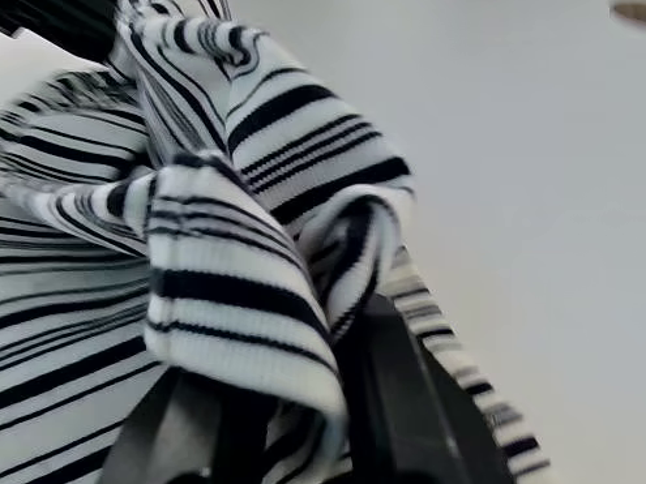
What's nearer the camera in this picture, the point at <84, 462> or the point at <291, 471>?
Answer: point at <291, 471>
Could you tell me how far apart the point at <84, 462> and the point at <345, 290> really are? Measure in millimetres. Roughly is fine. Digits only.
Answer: 85
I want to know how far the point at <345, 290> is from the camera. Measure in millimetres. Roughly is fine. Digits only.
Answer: 67
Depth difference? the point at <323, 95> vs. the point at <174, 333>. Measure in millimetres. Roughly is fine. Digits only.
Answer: 32
